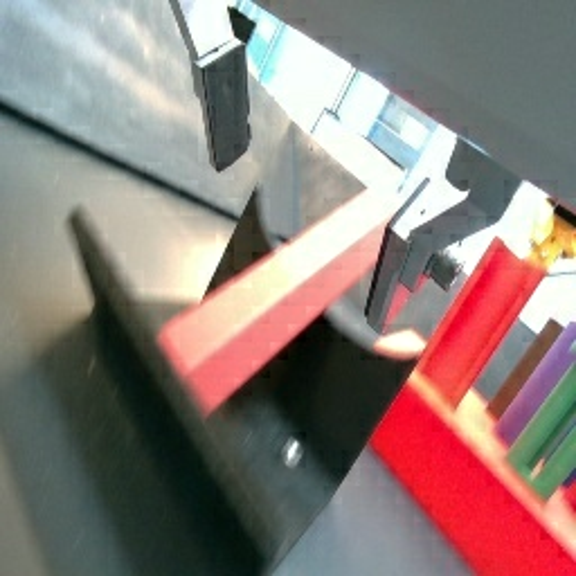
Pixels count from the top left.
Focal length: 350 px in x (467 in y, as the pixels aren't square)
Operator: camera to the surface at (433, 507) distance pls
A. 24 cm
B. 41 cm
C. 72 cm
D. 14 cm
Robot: A
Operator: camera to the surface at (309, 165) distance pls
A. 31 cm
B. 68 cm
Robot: B
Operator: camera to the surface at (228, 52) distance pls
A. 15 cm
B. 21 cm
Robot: A
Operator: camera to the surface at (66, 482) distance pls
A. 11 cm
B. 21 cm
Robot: A
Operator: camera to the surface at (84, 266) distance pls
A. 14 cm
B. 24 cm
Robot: A
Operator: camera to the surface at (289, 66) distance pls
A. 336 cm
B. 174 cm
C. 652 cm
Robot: A
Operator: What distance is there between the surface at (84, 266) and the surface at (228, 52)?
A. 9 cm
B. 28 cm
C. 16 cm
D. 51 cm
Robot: A
